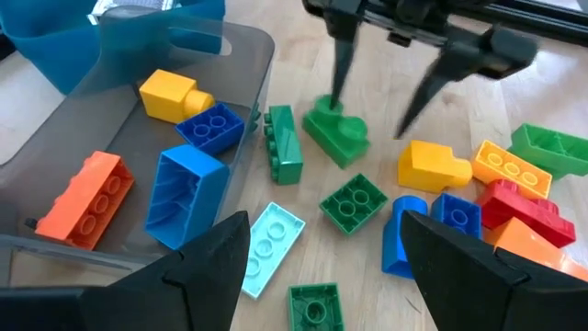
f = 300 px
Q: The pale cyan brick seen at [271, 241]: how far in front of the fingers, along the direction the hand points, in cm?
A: roughly 8.9 centimeters
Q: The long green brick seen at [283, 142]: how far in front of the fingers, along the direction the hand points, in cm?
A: roughly 14.0 centimeters
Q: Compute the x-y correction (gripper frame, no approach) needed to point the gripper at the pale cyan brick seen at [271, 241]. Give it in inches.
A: 1.1 inches left, 2.7 inches down
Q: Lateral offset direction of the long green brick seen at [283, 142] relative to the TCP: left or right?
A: left
